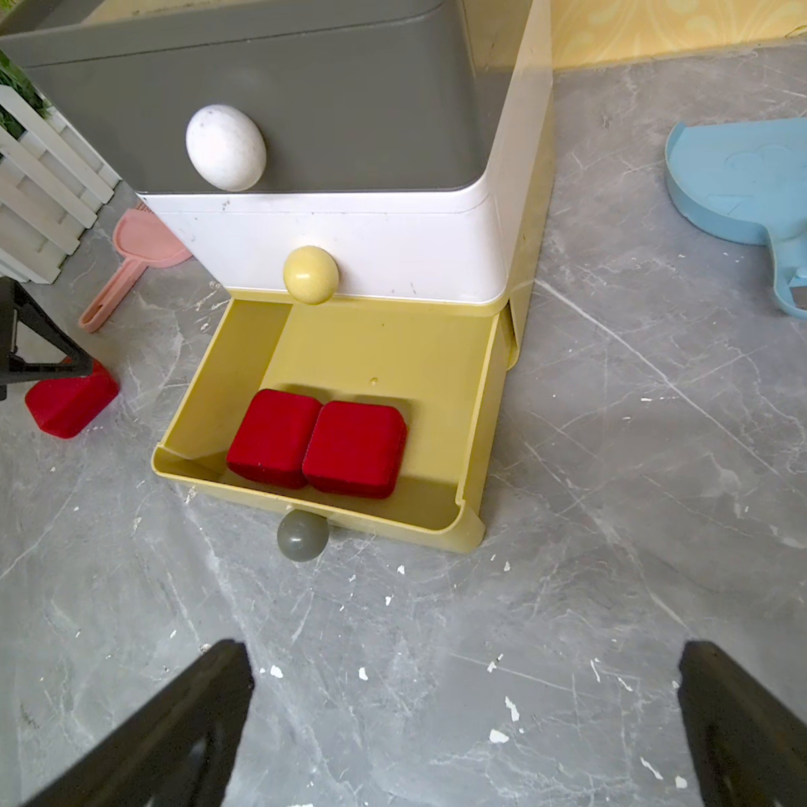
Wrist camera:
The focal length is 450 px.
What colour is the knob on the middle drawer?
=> Yellow
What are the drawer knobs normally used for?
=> Pulling the drawers open
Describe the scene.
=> A small drawer unit with grey, white and yellow drawers stands on a grey marble-patterned surface, its bottom drawer pulled open with two red boxes inside. Another red box sits to the left beside a black gripper, near a pink scoop-like item and a white picket fence. A light blue plastic item lies on the right.
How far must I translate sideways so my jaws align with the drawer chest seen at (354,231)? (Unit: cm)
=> 5.0 cm to the left.
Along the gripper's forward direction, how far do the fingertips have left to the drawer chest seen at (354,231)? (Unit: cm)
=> 16.9 cm.
